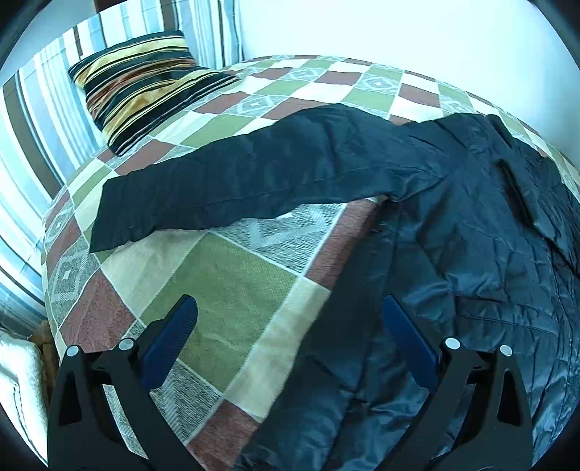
Give me the depth of point (x=140, y=234). (Unit: centimetres) Round it.
Around 21 cm.
Measure the straight-line distance from point (x=207, y=390) to point (x=139, y=132). (Unit: centimetres) Round it.
Around 53 cm.
whats closer to the camera point (x=207, y=390) or point (x=303, y=91)
Point (x=207, y=390).
